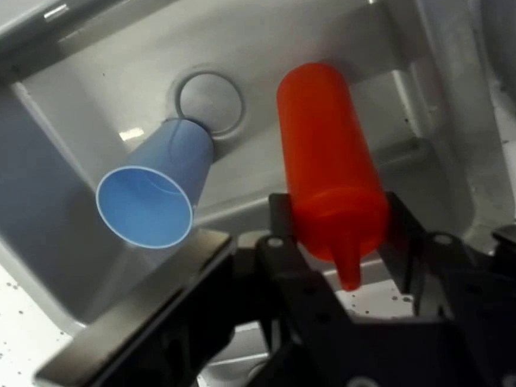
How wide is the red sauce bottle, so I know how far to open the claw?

About 3.3 cm.

